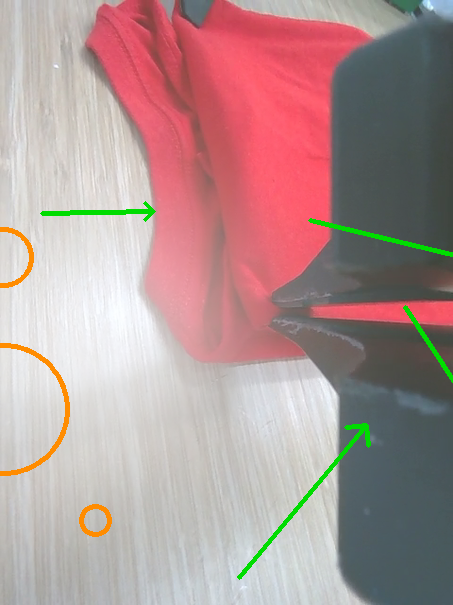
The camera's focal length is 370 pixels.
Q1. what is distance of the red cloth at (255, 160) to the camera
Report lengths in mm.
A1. 194

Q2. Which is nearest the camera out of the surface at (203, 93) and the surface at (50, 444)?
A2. surface at (50, 444)

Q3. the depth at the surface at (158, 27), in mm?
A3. 216

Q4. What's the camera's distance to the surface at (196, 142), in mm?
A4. 200

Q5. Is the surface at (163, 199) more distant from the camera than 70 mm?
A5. yes

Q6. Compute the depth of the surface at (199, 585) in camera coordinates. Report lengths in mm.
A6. 121

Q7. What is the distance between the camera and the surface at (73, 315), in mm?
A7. 138

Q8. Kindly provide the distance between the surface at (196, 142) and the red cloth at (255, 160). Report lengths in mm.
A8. 34

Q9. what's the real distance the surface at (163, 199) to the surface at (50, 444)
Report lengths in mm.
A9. 115

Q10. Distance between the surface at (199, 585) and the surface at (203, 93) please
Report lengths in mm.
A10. 225

